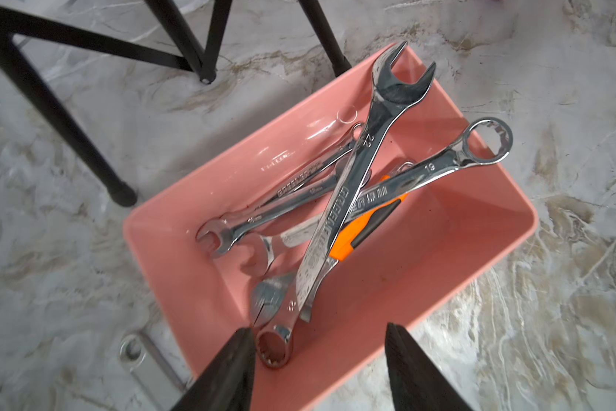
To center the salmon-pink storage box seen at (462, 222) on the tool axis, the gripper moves 5.1 in right and 1.4 in down.
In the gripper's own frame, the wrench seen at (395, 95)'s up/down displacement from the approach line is 2.7 in up.
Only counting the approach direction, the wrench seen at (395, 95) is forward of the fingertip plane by 5.0 in.
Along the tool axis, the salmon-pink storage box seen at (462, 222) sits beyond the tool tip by 5.2 in.
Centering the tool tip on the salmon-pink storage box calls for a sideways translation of 5.1 in right.
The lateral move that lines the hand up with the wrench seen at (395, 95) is 2.1 in right.
